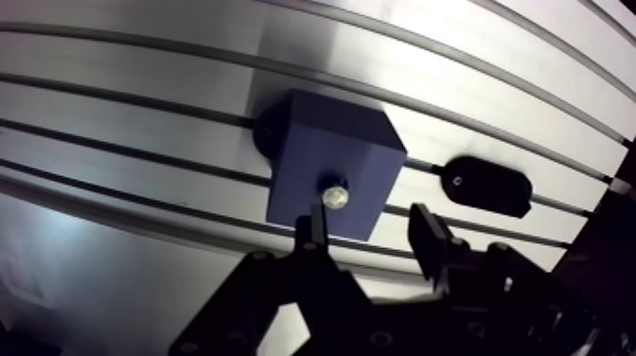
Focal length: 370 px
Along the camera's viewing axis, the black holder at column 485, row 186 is 0.288m out.
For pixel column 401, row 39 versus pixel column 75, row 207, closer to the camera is pixel column 401, row 39.
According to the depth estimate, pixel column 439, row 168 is 0.311m from the camera.
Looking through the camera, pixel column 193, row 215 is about 0.332m away.
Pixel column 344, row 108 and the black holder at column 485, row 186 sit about 0.145m from each other.
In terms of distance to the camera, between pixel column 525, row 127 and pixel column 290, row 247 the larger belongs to pixel column 290, row 247.
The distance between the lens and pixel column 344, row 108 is 0.256m.
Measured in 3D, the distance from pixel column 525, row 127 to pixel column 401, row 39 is 0.142m.
